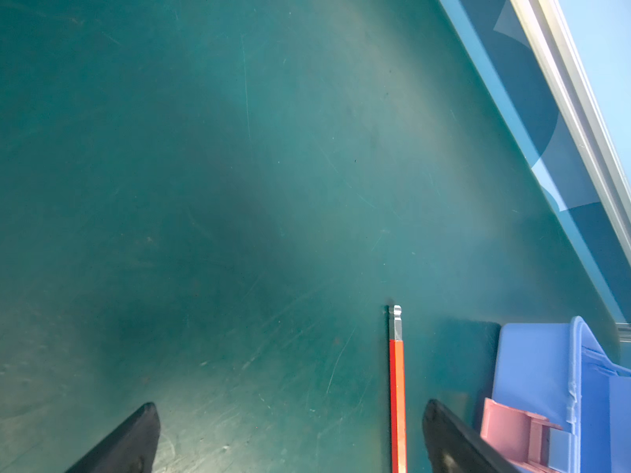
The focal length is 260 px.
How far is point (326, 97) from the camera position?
0.754 ft

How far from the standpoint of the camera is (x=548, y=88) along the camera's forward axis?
1.381ft

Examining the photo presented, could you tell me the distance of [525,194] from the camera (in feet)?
1.52

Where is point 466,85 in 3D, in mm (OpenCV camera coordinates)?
(202, -190, 394)

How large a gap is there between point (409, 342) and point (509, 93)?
0.40 metres

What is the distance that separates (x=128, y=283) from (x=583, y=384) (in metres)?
0.51

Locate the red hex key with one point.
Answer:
(397, 389)

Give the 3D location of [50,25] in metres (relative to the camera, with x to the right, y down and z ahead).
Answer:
(-0.131, -0.098, 0.125)

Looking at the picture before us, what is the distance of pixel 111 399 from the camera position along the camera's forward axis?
0.11 metres

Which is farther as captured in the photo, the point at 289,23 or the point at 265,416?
the point at 289,23

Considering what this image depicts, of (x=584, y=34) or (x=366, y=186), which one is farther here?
(x=584, y=34)

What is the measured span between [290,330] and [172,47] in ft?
0.59

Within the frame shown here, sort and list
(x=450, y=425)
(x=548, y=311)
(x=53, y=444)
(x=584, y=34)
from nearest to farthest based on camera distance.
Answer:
(x=450, y=425), (x=53, y=444), (x=584, y=34), (x=548, y=311)

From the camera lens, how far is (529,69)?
41.0cm

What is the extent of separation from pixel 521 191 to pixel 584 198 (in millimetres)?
144

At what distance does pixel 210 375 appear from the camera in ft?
0.46

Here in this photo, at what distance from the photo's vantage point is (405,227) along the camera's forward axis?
26.4 cm

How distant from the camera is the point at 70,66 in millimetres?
126
